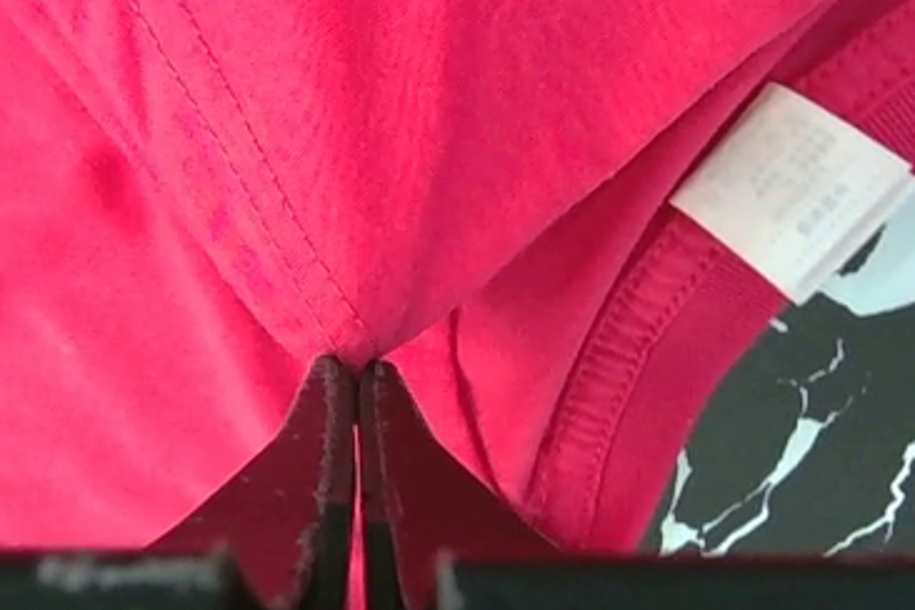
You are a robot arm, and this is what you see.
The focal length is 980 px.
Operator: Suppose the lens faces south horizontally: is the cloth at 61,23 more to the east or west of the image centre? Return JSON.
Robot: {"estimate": "east"}
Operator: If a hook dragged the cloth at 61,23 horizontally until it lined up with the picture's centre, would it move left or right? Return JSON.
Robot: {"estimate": "right"}
